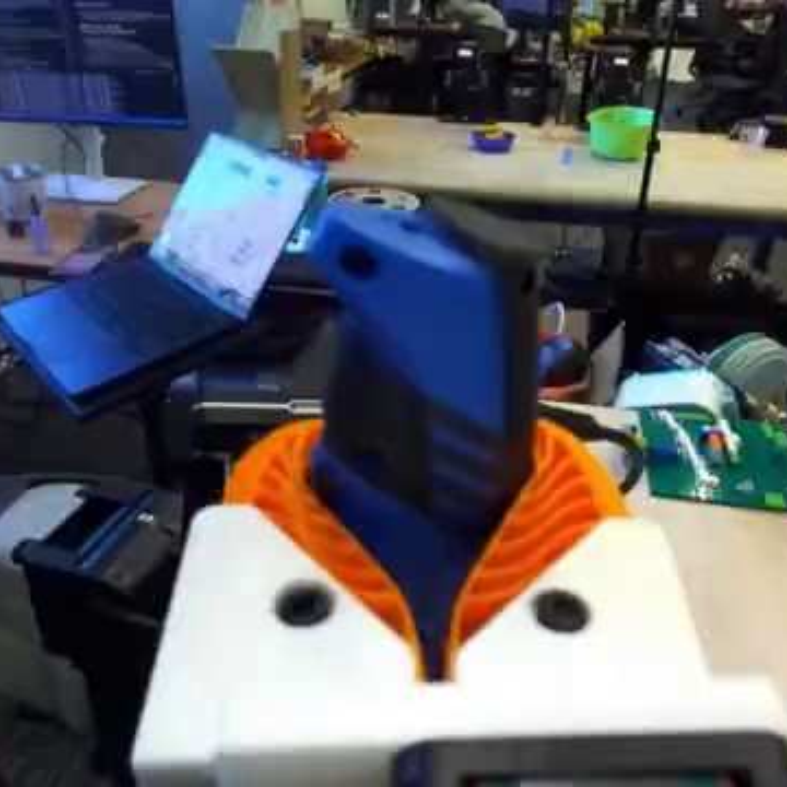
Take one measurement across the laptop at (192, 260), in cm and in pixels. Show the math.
Real size ≈ 43.3 cm
Opposite edges: (47, 378), (307, 168)
Size in pixels = √((307 − 47)² + (378 − 168)²) = 334 px
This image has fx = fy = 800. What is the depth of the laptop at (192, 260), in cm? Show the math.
Depth = focal length × real size ÷ size in pixels = 800 × 43.3 ÷ 334 = 103.7 cm
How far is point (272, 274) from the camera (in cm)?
107.7
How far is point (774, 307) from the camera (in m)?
2.402
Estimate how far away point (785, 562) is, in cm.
68.5
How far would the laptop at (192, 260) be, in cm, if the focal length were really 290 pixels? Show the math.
Depth = focal length × real size ÷ size in pixels = 290 × 43.3 ÷ 334 = 37.6 cm
